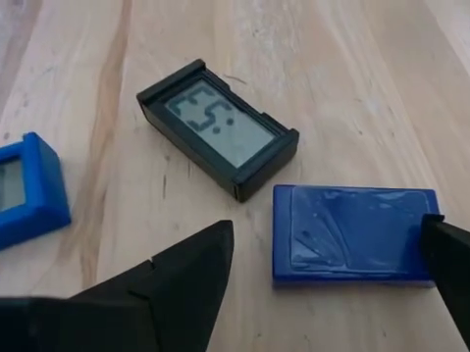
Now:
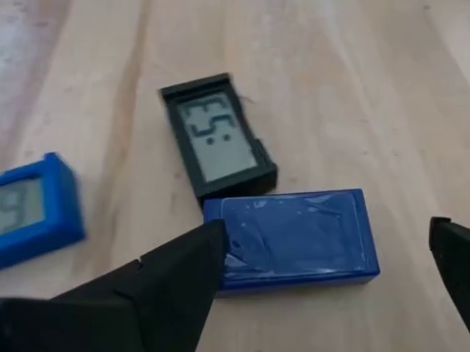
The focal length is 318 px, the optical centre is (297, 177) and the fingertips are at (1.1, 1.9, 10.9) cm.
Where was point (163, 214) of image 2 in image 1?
[154, 197]
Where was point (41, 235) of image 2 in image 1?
[22, 220]
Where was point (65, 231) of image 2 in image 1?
[48, 216]
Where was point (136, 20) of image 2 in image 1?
out of view
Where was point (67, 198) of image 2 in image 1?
[49, 181]
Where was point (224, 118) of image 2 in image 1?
[217, 104]
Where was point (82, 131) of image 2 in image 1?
[64, 112]
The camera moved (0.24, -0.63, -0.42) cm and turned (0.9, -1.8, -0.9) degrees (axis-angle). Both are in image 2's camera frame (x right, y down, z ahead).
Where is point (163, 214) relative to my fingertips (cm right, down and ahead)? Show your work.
In image 1: (154, 197)
Lens distortion: small
Without the rotation = (154, 197) rotated by (-0.9, 1.8, 0.9) degrees = (165, 200)
Shift in y = 200 - 214 = -14 px
Pixels from centre = 200 - 177 = 23 px
Depth = (focal length × move down - pixels from centre × move ahead) / shift = (318 × (-0.63) - 23 × (-0.42)) / (-14) = (-200.34 - (-9.66)) / (-14) = -190.68 / (-14) = 13.6 cm
Right of the camera = (x - centre x) × depth / focal length = (163 - 297) × 13.6 / 318 = -5.7 cm
Down from the camera = (y - centre y) × depth / focal length = (214 - 177) × 13.6 / 318 = 1.6 cm
Offset = (right, down, depth) - fingertips = (-5.7, 1.6, 13.6) - (1.1, 1.9, 10.9) = (-6.8, -0.3, 2.7) cm
Between the fingers? no
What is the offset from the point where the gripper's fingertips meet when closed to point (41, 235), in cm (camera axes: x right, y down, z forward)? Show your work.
In image 1: (22, 220)
Lens distortion: small
Without the rotation = (22, 220) rotated by (-0.9, 1.8, 0.9) degrees = (38, 220)
Shift in y = 220 - 235 = -15 px
Pixels from centre = 220 - 177 = 43 px
Depth = (focal length × move down - pixels from centre × move ahead) / shift = (318 × (-0.63) - 43 × (-0.42)) / (-15) = (-200.34 - (-18.06)) / (-15) = -182.28 / (-15) = 12.2 cm
Right of the camera ≈ -10.0 cm
Down from the camera ≈ 2.2 cm
Offset = (right, down, depth) - fingertips = (-10.0, 2.2, 12.2) - (1.1, 1.9, 10.9) = (-11.1, 0.3, 1.3) cm
Between the fingers? no
